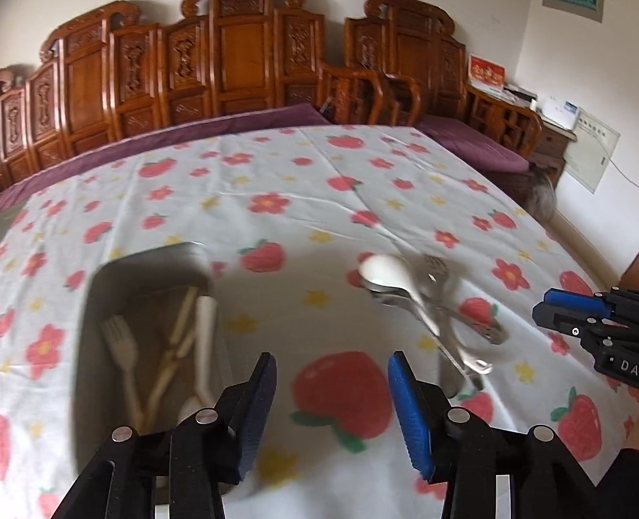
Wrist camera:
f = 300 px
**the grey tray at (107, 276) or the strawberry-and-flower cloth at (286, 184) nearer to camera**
The grey tray

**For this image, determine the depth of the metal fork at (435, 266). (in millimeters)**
300 mm

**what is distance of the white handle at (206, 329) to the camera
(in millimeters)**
238 mm

